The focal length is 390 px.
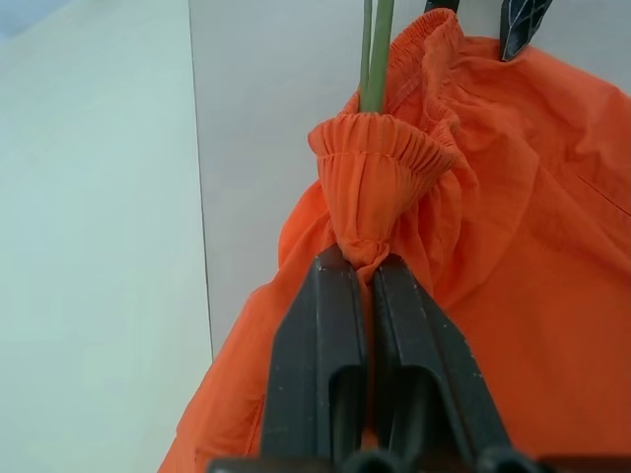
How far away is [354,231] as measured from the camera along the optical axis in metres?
0.082

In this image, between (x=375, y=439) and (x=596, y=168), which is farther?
(x=596, y=168)

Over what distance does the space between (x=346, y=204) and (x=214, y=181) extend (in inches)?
12.12

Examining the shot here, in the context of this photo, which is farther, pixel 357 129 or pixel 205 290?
pixel 205 290

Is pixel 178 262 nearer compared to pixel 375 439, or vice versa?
pixel 375 439

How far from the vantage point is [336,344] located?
0.063 metres

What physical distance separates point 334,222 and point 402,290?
0.021 m

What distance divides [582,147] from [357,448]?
0.672 feet

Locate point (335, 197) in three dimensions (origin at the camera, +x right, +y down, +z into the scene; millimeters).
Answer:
(4, -9, 84)

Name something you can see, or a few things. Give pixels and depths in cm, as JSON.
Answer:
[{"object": "elastic", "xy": [380, 168], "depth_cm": 8.2}]

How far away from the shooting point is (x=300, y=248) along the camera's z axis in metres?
0.113

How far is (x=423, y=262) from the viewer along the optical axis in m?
0.116

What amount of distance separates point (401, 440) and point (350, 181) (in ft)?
0.164

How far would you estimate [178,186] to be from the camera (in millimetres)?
387

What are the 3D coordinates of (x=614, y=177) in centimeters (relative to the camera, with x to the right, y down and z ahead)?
(14.6, -2.9, 18.8)

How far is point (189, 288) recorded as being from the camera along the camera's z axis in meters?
0.340

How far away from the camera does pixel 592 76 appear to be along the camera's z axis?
0.224 m

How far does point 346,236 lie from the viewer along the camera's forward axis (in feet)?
0.269
